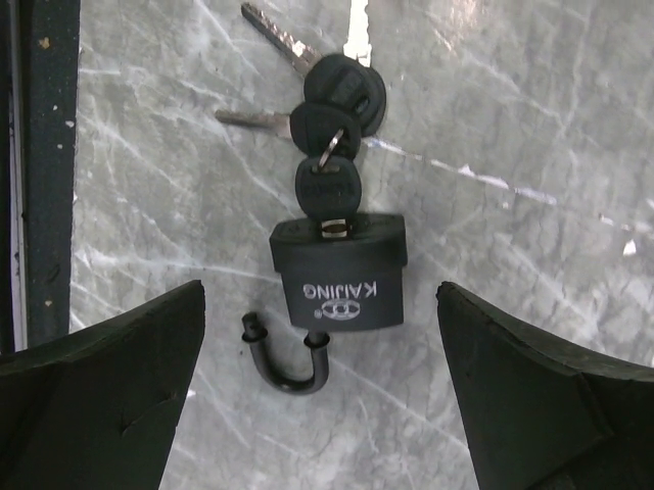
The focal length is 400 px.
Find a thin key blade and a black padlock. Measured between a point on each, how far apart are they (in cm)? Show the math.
Thin key blade: at (302, 56), depth ~ 15.2 cm
Black padlock: at (341, 283), depth ~ 16.8 cm
Offset across the image ~ 8.9 cm
Depth offset = 16.8 - 15.2 = 1.6 cm
Distance = sqrt(offset across the image**2 + depth offset**2) = sqrt(8.9**2 + 1.6**2) = 9.0 cm
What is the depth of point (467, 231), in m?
0.18
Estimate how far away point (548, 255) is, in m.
0.18
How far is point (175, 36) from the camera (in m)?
0.16
